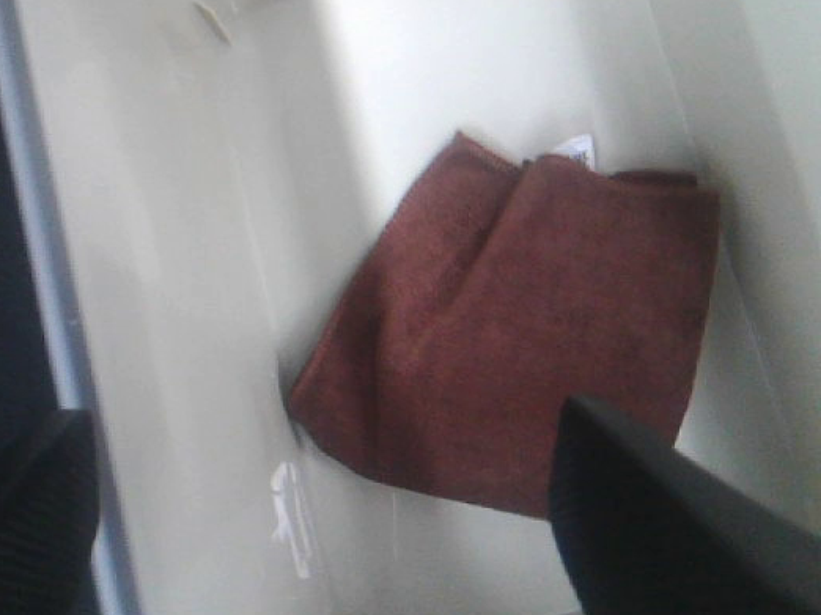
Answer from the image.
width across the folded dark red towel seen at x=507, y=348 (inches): 6.0
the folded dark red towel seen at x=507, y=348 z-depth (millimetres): 340
